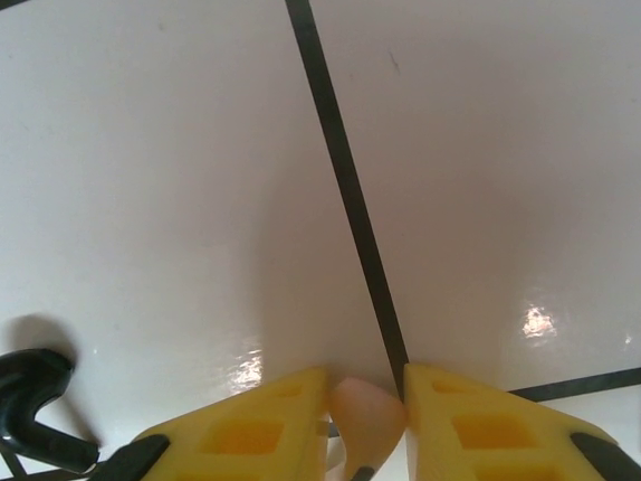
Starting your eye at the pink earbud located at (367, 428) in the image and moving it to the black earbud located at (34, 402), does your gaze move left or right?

left

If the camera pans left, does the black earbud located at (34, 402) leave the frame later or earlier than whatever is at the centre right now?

later

